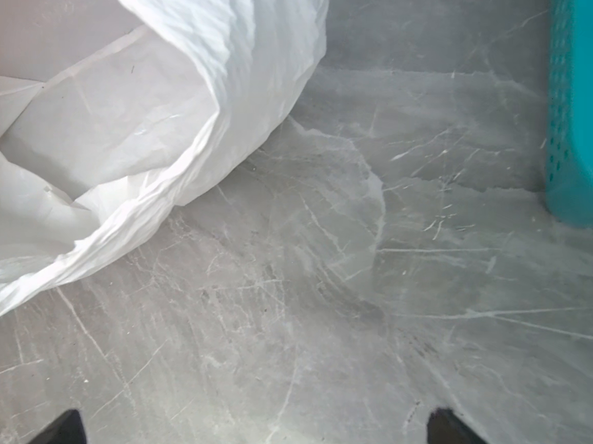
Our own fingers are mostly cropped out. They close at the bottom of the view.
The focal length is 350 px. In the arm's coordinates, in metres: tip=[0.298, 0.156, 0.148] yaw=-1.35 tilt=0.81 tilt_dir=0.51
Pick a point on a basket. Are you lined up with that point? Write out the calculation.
Basket: at (584, 146)
Going straight down, the gripper lands at: (313, 378)
Gap right in the picture ≈ 0.109 m
Gap up in the picture ≈ 0.080 m
Picture right, in the arm's axes = (cos(yaw), sin(yaw)) = (cos(-1.35), sin(-1.35)) = (0.219, -0.976)
Picture up, in the arm's axes = (-sin(yaw), cos(yaw)) = (0.976, 0.219)
Move = gap right * picture right + gap up * picture up = 0.109 * (0.219, -0.976) + 0.080 * (0.976, 0.219) = (0.102, -0.089) m
Target = tip + move = (0.298, 0.156) + (0.102, -0.089) = (0.400, 0.067) m
Length of the move = sqrt(0.102^2 + (-0.089)^2) = 0.135 m
Lined up (within 0.02 m)? 0.135 >= 0.02, so no
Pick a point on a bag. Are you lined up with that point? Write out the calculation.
Bag: at (14, 119)
Going straight down, the gripper lands at: (313, 378)
Gap right in the picture ≈ -0.297 m
Gap up in the picture ≈ 0.234 m
Picture right, in the arm's axes = (cos(yaw), sin(yaw)) = (cos(-1.35), sin(-1.35)) = (0.219, -0.976)
Picture up, in the arm's axes = (-sin(yaw), cos(yaw)) = (0.976, 0.219)
Move = gap right * picture right + gap up * picture up = -0.297 * (0.219, -0.976) + 0.234 * (0.976, 0.219) = (0.163, 0.341) m
Target = tip + move = (0.298, 0.156) + (0.163, 0.341) = (0.461, 0.497) m
Length of the move = sqrt(0.163^2 + 0.341^2) = 0.378 m
Lined up (within 0.02 m)? 0.378 >= 0.02, so no
